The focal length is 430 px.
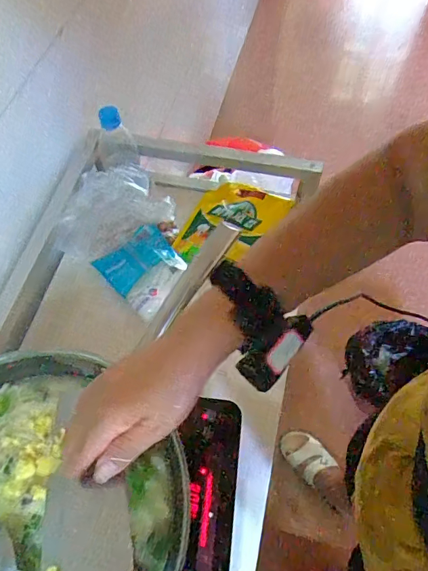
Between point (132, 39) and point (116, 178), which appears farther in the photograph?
point (116, 178)

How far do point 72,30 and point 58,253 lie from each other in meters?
0.314

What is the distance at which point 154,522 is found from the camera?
0.434 meters

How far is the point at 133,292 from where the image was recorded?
661 mm

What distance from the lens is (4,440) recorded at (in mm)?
475

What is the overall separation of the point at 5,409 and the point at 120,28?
1.641 ft

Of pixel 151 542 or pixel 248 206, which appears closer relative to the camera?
pixel 151 542

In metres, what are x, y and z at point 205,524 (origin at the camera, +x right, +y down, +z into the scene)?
(-0.009, 0.268, 0.480)

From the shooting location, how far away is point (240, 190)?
2.433ft

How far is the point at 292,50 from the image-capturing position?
526 mm

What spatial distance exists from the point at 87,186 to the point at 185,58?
9.19 inches

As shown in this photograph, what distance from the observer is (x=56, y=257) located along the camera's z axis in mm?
674

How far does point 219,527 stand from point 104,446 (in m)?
0.238

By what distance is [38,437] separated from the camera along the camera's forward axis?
0.478m

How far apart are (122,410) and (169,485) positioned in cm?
18.9

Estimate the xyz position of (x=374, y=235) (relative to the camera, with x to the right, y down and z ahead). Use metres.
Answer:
(0.130, -0.040, 0.347)

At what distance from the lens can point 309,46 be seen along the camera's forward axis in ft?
1.704

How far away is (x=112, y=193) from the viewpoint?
0.656 meters

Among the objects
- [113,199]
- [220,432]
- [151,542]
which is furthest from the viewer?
[113,199]

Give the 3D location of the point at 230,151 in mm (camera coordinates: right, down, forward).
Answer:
(27, -220, 704)

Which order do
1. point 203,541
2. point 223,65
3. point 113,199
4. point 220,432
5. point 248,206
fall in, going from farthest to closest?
point 248,206 > point 113,199 > point 223,65 > point 220,432 > point 203,541

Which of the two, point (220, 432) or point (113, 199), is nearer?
point (220, 432)

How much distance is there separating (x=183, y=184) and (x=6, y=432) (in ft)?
1.585
